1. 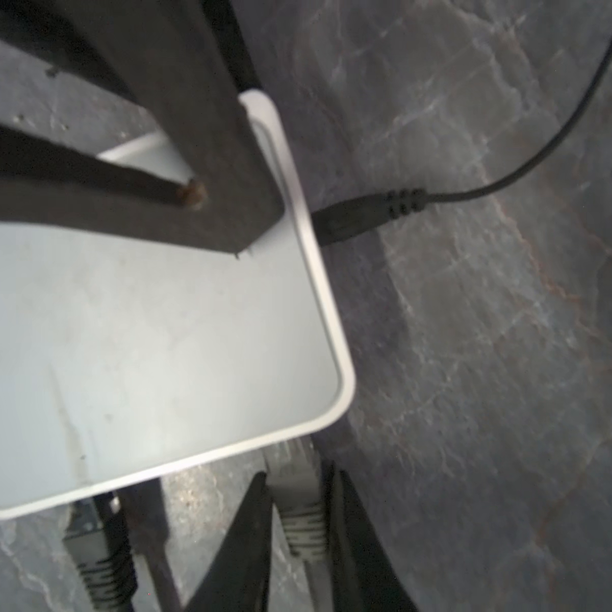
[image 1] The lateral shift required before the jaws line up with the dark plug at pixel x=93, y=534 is 0.054 m to the left.
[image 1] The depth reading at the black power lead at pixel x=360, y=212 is 0.087 m.
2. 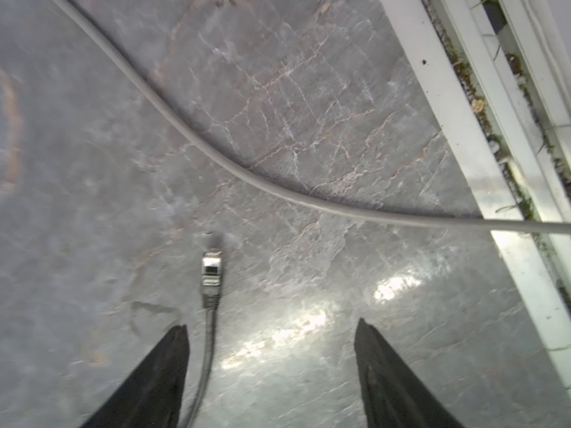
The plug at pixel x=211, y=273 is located 0.106 m from the end effector's fingertips.
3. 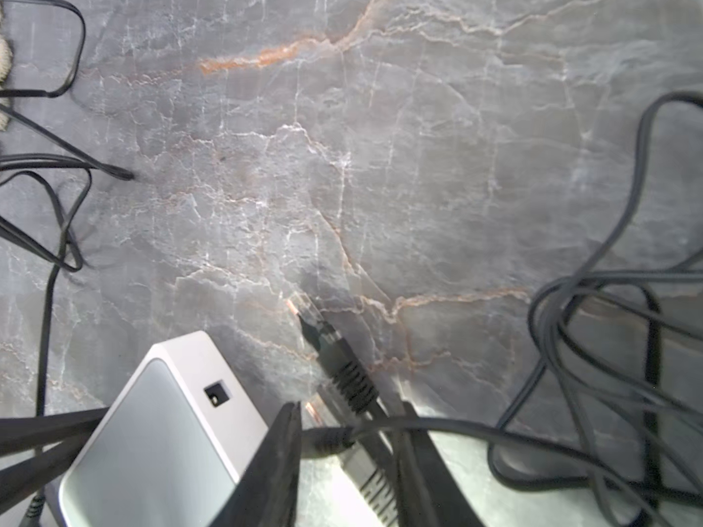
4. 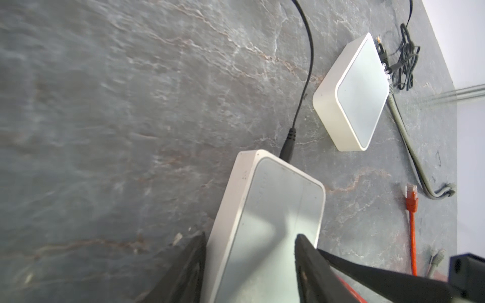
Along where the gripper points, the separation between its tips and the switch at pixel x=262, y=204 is 0.011 m.
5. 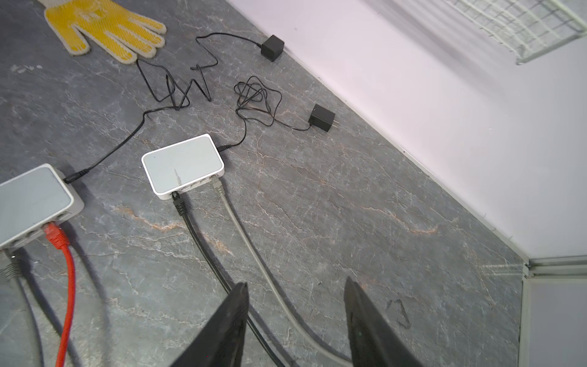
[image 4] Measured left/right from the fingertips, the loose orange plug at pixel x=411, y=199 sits 0.267 m to the right.
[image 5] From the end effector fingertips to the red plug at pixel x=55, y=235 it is 0.335 m.
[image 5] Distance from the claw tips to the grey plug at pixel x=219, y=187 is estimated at 0.270 m.
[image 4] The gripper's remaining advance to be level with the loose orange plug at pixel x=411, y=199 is 0.145 m.
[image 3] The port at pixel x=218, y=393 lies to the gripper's left.
